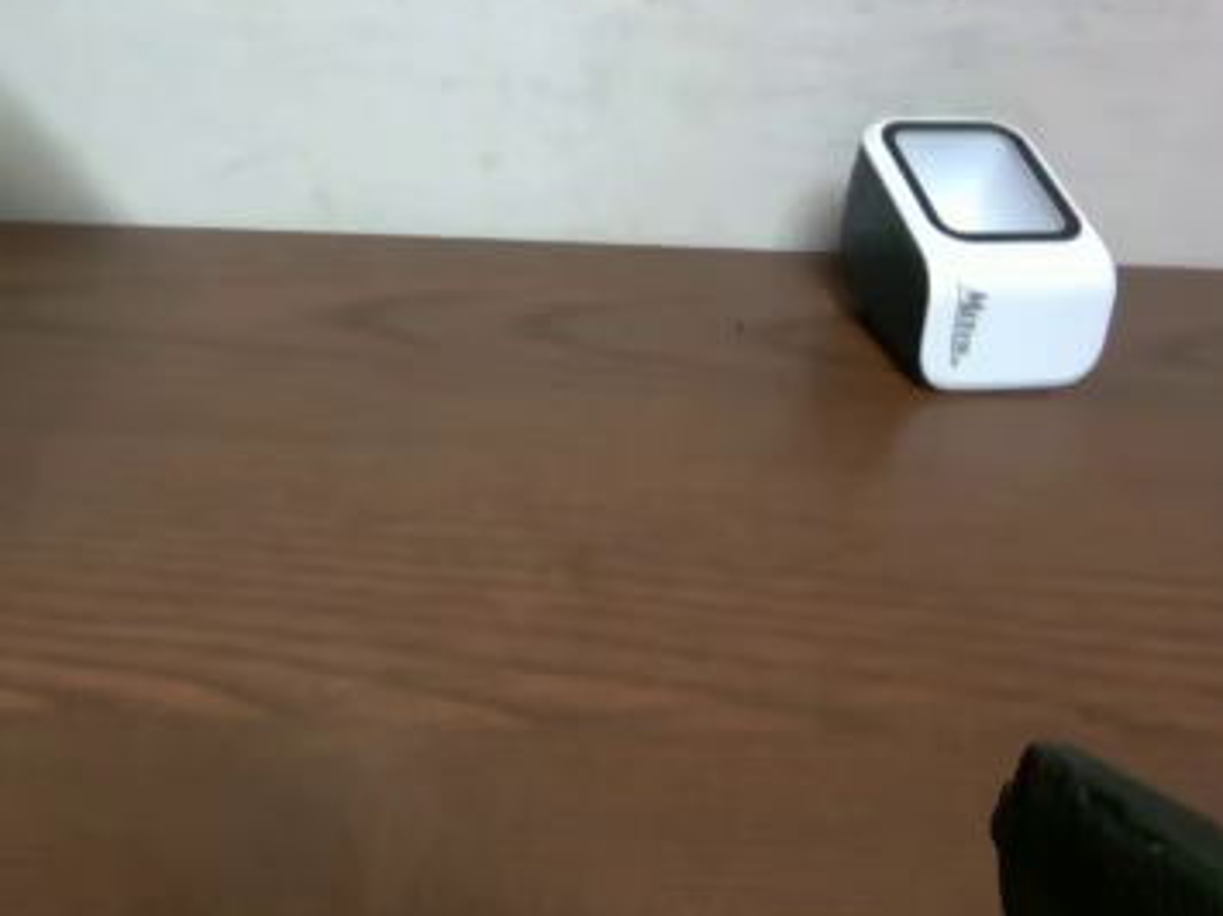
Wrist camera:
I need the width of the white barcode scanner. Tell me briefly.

Something like 4.5 in.

